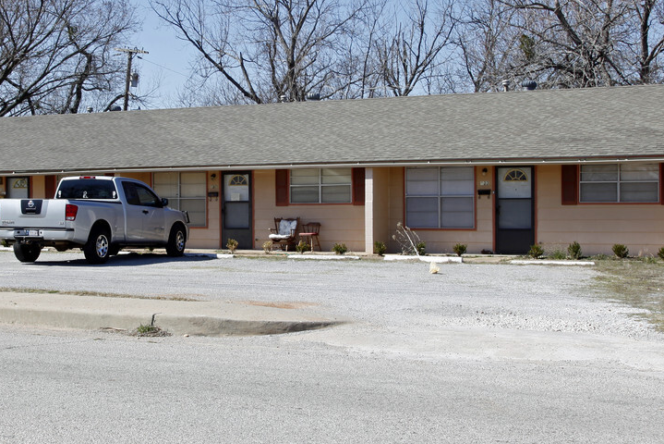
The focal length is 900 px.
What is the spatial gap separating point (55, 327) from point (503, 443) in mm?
7326

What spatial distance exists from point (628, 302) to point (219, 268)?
8890 millimetres

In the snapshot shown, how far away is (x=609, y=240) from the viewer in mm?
23008

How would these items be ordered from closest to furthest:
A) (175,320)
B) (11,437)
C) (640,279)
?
(11,437) → (175,320) → (640,279)

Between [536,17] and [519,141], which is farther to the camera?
[536,17]

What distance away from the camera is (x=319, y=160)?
24.3 m

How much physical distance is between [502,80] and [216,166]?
1821 cm

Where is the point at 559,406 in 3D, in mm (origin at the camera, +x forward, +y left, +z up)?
(7190, -1736, -1411)

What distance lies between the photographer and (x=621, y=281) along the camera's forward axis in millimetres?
17329

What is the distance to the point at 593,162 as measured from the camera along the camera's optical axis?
22.1 metres

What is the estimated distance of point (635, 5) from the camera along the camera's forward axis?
37.1 m

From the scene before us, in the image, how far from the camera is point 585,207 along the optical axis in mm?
23162

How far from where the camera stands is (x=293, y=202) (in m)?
25.6

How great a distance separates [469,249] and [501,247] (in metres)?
0.84

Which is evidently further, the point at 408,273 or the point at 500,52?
the point at 500,52

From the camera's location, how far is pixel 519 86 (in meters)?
39.8

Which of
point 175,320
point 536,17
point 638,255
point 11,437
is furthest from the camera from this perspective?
point 536,17

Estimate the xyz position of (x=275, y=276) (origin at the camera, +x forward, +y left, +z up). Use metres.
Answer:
(18.12, 1.13, -1.08)

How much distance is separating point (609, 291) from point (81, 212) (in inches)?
430

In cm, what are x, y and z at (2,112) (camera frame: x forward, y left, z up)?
(4805, 1806, 598)

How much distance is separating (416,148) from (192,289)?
10743mm

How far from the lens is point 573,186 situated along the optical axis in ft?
76.0

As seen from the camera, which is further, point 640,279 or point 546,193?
point 546,193
